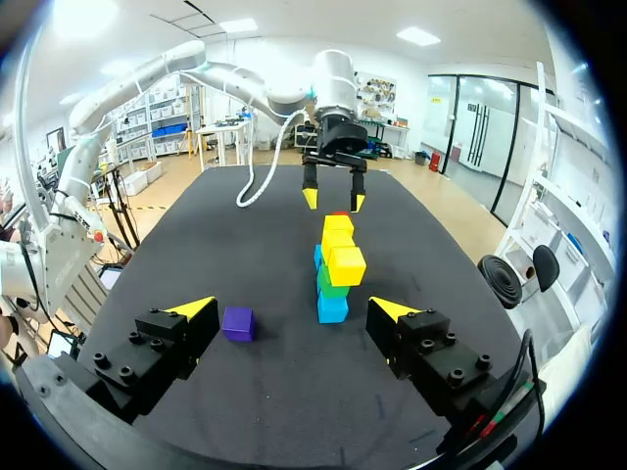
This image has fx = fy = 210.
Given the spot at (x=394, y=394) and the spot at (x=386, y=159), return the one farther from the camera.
The spot at (x=386, y=159).
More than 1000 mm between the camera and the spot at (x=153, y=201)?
Yep.
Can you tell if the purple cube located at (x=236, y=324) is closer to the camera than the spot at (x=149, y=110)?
Yep.
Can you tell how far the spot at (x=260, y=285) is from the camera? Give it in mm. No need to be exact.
277 mm.
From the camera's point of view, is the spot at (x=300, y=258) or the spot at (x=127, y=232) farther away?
The spot at (x=127, y=232).
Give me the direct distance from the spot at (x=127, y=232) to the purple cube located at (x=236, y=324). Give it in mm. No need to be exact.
2071 mm.
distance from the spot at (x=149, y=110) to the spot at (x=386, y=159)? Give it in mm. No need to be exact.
5349 mm.
